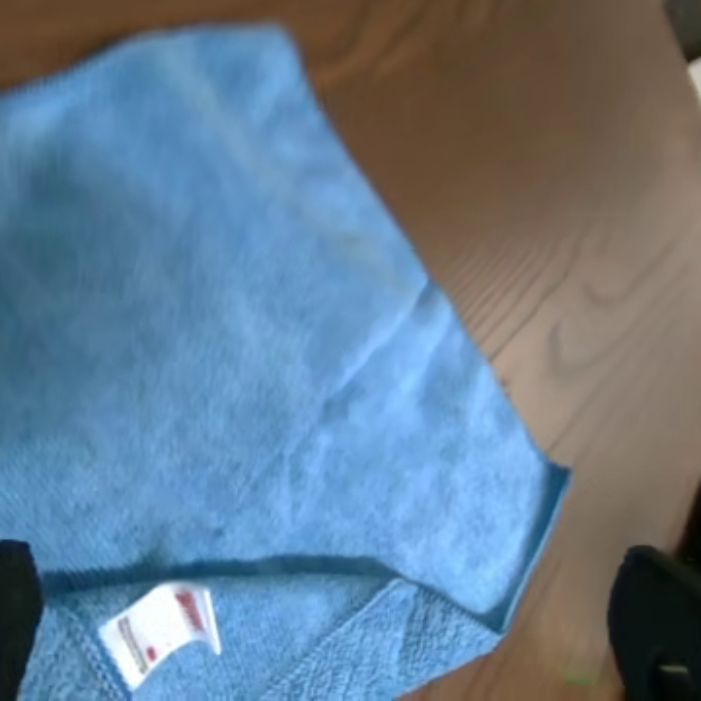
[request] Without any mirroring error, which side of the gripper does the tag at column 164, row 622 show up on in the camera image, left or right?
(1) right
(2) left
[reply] 2
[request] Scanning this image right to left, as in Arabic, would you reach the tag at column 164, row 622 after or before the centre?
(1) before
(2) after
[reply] 2
